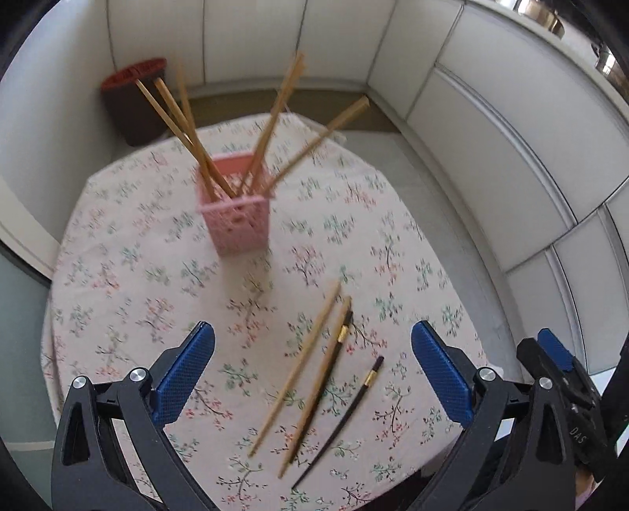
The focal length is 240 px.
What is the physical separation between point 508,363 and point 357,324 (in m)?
0.733

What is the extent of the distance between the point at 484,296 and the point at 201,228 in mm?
823

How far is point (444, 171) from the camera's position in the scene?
0.778 metres

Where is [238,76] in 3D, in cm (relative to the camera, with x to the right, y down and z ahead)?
(-33.9, -80.7, 82.4)

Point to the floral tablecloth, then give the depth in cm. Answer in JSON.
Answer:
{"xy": [118, 256], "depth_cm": 25.8}

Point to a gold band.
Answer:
(343, 331)

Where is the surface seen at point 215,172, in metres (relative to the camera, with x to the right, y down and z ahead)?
(-0.106, -0.090, 0.233)

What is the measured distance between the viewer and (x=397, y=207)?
1.255 ft

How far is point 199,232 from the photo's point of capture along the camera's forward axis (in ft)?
0.983

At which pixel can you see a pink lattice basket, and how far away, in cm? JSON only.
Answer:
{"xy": [236, 214], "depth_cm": 23.1}

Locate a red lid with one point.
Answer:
[136,72]

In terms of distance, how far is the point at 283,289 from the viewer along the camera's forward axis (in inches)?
11.32

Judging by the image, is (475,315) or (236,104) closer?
(475,315)

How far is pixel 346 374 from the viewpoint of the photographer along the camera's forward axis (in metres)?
0.255

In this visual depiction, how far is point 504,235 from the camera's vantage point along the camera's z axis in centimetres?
58.6

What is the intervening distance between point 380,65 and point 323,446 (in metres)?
1.351

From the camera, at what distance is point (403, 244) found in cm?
35.1

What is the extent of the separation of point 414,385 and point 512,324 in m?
0.652

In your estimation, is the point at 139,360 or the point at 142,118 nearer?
the point at 139,360

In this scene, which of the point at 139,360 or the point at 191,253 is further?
the point at 191,253

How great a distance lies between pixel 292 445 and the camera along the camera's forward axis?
0.677ft
